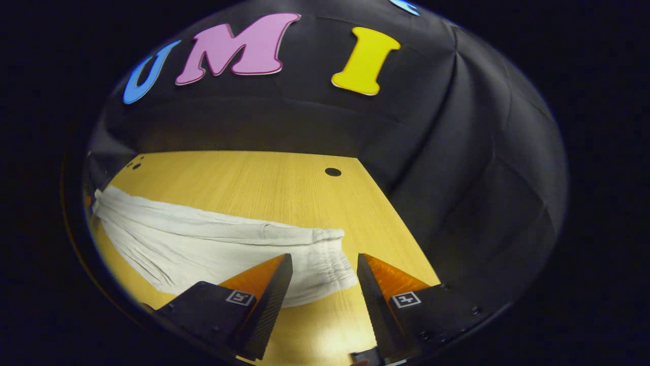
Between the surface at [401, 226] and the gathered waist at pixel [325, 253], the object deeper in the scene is the surface at [401, 226].
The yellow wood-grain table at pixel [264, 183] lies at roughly eighteen inches from the camera.
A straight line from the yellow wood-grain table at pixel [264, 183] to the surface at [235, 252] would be ten inches long.
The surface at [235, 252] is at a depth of nine inches.
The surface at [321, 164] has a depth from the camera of twenty-four inches.
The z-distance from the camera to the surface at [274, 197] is sixteen inches.
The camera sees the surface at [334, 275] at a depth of nine inches.
